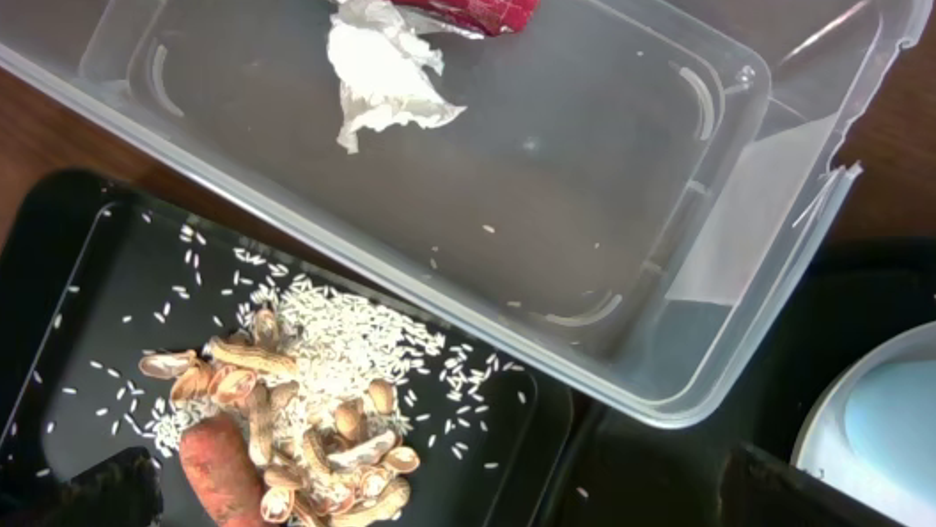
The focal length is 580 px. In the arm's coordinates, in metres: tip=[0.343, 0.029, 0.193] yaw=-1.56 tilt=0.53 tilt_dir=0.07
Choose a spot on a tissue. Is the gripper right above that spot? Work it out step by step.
Tissue: pixel (380, 68)
Going straight down, the gripper lands at: (451, 367)
Gap right in the picture ≈ -0.034 m
Gap up in the picture ≈ 0.137 m
Picture right, in the arm's axes = (cos(yaw), sin(yaw)) = (cos(-1.56), sin(-1.56)) = (0.011, -1.000)
Picture up, in the arm's axes = (-sin(yaw), cos(yaw)) = (1.000, 0.011)
Move = gap right × picture right + gap up × picture up = -0.034 × (0.011, -1.000) + 0.137 × (1.000, 0.011) = (0.137, 0.036) m
New position = tip + move = (0.343, 0.029) + (0.137, 0.036) = (0.480, 0.065) m
Distance to move = √(0.137² + 0.036²) = 0.142 m
Lined up (within 0.02 m)? 0.142 ≥ 0.02, so no
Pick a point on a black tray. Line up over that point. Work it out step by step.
Black tray: pixel (34, 323)
Going straight down, the gripper lands at: (451, 367)
Gap right in the picture ≈ -0.215 m
Gap up in the picture ≈ 0.019 m
Picture right, in the arm's axes = (cos(yaw), sin(yaw)) = (cos(-1.56), sin(-1.56)) = (0.011, -1.000)
Picture up, in the arm's axes = (-sin(yaw), cos(yaw)) = (1.000, 0.011)
Move = gap right × picture right + gap up × picture up = -0.215 × (0.011, -1.000) + 0.019 × (1.000, 0.011) = (0.017, 0.215) m
New position = tip + move = (0.343, 0.029) + (0.017, 0.215) = (0.360, 0.244) m
Distance to move = √(0.017² + 0.215²) = 0.216 m
Lined up before moving (within 0.02 m)? 0.216 ≥ 0.02, so no
